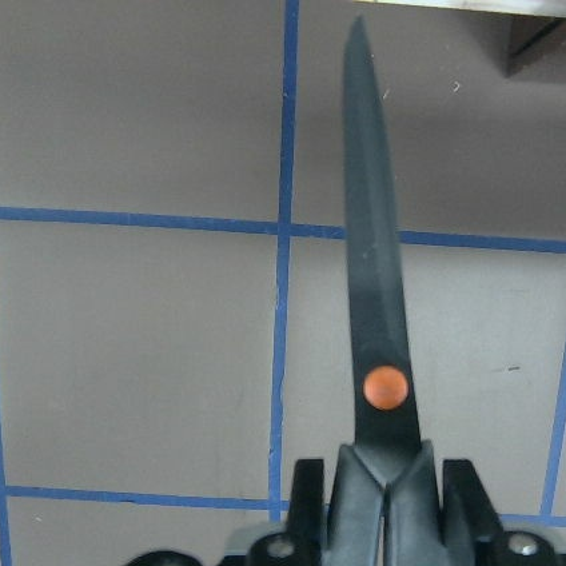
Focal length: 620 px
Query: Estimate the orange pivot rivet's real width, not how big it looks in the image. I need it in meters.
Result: 0.011 m
